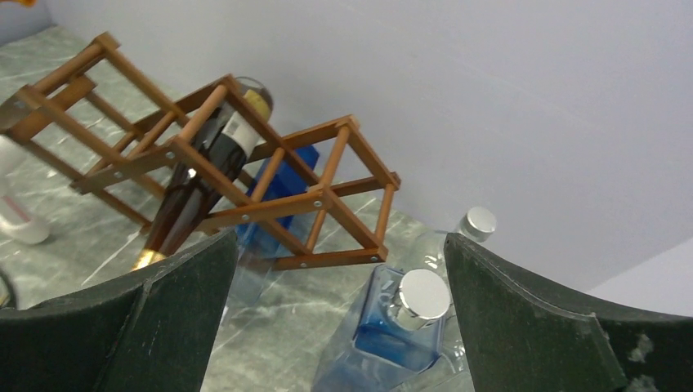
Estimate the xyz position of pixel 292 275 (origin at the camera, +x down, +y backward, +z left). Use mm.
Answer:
(123, -538, 91)

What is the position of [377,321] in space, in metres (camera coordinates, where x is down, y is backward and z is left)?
(0.086, -0.239, -0.016)

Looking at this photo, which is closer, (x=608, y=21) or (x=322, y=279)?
(x=608, y=21)

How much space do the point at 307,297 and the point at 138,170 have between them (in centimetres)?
28.1

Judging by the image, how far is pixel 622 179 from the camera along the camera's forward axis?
17.13 inches

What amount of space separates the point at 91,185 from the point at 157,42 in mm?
354

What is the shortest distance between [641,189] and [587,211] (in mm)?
68

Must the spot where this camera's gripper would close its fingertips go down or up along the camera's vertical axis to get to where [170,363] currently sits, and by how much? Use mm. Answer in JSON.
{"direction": "down", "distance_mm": 28}

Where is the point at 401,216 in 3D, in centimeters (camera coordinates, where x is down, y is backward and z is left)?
(4.0, -65.1, -8.9)

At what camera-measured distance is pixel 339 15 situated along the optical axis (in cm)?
46.6

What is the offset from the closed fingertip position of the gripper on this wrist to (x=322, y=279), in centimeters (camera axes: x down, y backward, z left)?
(11.2, -39.4, 4.1)

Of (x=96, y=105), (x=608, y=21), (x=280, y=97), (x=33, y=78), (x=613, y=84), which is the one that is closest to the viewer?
(x=608, y=21)

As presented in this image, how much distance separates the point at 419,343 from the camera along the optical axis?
23.8cm

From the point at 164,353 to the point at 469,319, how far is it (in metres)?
0.092

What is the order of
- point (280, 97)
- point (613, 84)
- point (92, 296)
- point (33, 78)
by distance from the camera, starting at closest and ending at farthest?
point (92, 296) < point (613, 84) < point (280, 97) < point (33, 78)

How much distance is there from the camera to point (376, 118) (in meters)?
0.549

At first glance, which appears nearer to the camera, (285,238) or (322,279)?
(285,238)

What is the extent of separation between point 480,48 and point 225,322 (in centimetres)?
47.5

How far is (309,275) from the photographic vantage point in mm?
544

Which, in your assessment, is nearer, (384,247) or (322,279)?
(384,247)

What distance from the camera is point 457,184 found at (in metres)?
0.562

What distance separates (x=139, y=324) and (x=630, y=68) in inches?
18.19

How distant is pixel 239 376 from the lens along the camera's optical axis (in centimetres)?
44.3

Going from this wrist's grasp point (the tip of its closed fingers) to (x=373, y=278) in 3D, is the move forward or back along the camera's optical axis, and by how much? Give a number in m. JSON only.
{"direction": "forward", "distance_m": 0.113}

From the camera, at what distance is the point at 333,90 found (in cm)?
55.1

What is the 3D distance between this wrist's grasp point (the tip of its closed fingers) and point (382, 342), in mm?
130

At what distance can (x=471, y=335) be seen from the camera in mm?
116
